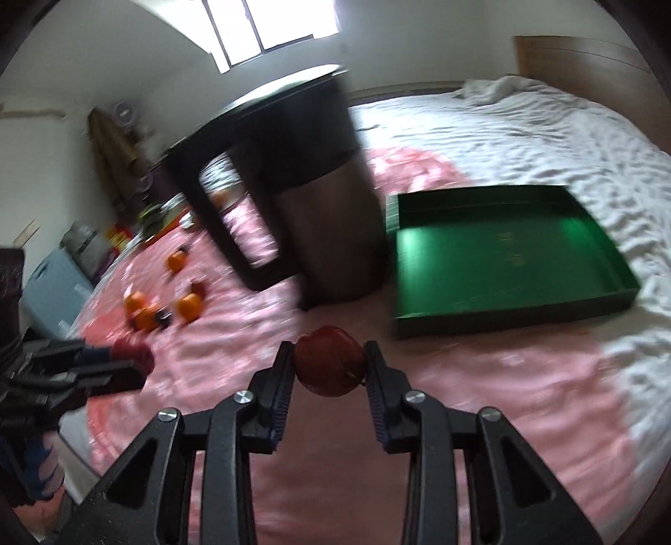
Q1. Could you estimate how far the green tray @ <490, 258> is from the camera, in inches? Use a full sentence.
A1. The green tray @ <490, 258> is at a depth of 10 in.

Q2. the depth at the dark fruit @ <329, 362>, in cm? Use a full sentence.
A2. The dark fruit @ <329, 362> has a depth from the camera of 10 cm.

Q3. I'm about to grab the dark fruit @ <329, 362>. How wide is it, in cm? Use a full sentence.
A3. The real width of the dark fruit @ <329, 362> is roughly 3 cm.

